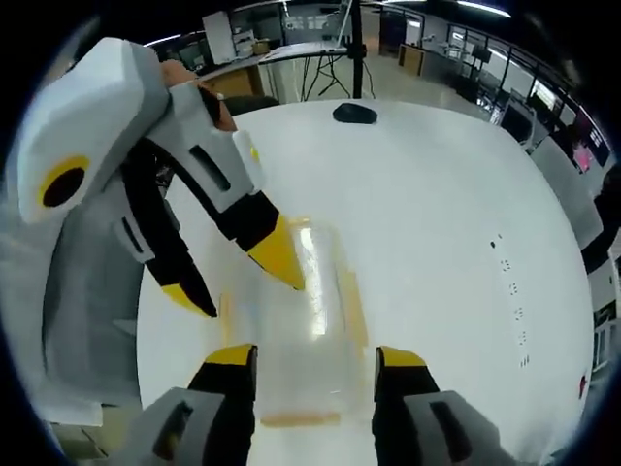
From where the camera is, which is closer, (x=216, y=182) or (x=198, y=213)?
(x=216, y=182)

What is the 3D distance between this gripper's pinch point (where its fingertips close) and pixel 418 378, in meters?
0.07

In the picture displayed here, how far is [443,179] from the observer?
1.005 ft

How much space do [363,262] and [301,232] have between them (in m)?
0.09

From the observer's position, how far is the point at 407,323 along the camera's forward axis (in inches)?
8.17

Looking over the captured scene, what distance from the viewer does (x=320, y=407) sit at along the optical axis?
173 millimetres

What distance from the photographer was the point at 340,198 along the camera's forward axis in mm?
294

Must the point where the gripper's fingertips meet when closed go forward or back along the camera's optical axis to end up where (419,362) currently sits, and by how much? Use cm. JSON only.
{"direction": "back", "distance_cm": 5.1}

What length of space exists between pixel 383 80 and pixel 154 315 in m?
3.79

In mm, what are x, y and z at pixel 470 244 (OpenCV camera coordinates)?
(241, -6, 245)

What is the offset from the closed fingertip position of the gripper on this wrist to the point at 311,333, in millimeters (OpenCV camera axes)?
(-12, 39, 85)

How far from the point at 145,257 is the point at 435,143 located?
53.1cm

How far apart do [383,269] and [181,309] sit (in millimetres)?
273

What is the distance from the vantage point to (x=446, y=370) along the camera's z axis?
17.4cm

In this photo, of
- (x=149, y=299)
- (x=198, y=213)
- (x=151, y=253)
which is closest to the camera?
(x=151, y=253)

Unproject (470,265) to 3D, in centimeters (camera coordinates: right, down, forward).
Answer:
(22.8, 2.5, 23.0)

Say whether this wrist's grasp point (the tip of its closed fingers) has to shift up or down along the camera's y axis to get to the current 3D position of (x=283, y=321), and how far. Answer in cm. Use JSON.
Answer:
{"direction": "down", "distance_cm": 2.8}

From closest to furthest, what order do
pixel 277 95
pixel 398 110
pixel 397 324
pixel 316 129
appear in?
pixel 397 324 < pixel 316 129 < pixel 398 110 < pixel 277 95

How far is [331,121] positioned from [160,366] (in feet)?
1.85

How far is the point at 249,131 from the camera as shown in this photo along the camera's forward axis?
1.353ft

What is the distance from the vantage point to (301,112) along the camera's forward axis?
43.9 centimetres

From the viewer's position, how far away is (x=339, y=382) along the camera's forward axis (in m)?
0.18

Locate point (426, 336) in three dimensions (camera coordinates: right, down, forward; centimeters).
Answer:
(13.4, 10.4, 19.8)

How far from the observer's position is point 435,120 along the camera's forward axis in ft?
1.36

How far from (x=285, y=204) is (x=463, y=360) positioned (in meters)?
0.33

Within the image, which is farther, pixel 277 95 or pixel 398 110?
pixel 277 95

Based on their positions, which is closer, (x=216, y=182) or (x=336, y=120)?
(x=216, y=182)
